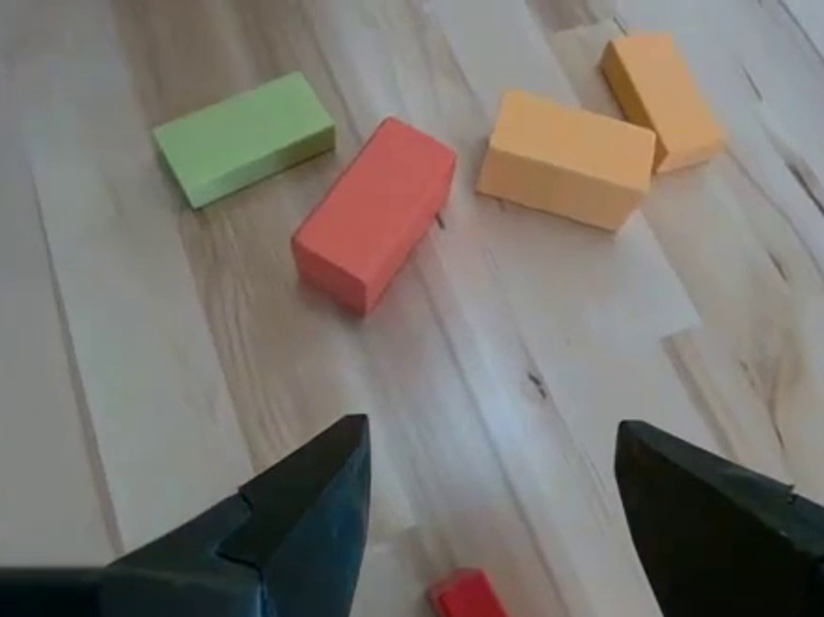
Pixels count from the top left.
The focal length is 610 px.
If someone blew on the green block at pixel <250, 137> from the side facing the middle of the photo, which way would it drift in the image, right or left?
Left
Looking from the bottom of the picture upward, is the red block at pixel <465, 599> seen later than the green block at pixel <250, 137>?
No
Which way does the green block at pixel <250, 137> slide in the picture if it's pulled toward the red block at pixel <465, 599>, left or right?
Right
